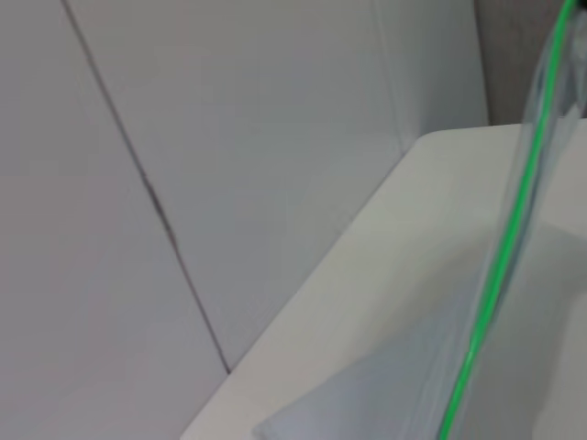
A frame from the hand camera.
Is the separation between the point at (464, 272) and the camera under 100 cm? Answer yes or no. Answer: yes
distance from camera to the point at (113, 414)? Round it. Answer: 38 cm
I want to know how far the point at (358, 390) is from the camera. Round it. Answer: 43 cm
